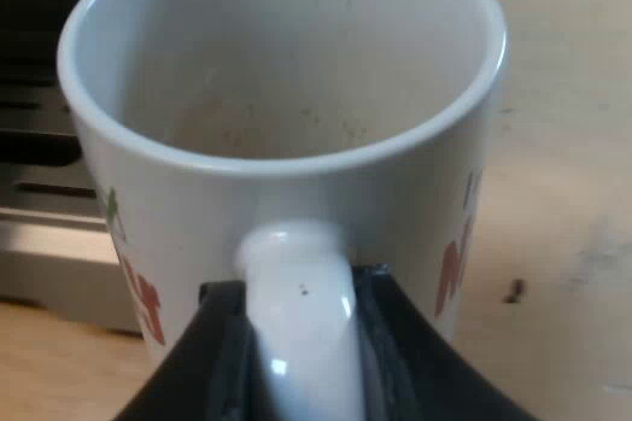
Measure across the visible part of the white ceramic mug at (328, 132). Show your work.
Actual size ≈ 7.4 cm
Endpoints: (84, 149), (488, 121)
Size in the image = √((488 - 84)² + (149 - 121)²) = 405 px
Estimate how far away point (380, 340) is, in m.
0.090
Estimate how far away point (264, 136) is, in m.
0.193
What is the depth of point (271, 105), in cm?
19.0
